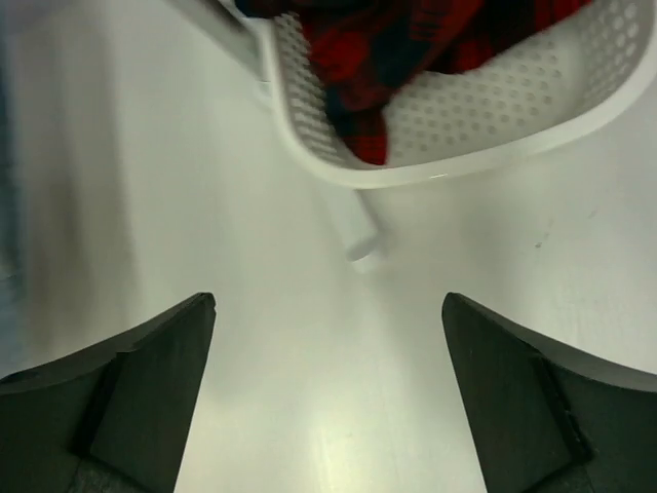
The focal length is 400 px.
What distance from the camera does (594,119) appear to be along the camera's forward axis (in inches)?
8.88

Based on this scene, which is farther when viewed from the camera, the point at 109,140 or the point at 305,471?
the point at 109,140

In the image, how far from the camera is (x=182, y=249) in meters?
0.409

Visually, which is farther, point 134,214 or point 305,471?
point 134,214

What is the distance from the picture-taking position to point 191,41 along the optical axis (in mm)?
430

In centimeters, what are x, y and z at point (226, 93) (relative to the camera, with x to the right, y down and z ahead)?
(-10.9, -16.1, 40.9)

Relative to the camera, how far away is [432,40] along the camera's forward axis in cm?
24.9

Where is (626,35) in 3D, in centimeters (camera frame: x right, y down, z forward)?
(17.9, -13.1, 24.2)

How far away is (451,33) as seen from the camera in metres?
0.247

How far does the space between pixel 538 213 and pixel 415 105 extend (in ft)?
0.437

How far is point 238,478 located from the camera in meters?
0.367

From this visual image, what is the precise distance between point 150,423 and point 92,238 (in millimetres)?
421

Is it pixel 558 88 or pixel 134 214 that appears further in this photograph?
pixel 134 214

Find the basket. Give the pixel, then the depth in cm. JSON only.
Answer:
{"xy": [482, 113], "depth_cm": 32.2}

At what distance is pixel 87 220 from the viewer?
453 mm

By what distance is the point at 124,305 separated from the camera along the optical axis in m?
0.426

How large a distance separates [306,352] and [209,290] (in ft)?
0.381

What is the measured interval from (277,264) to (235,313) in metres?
0.064
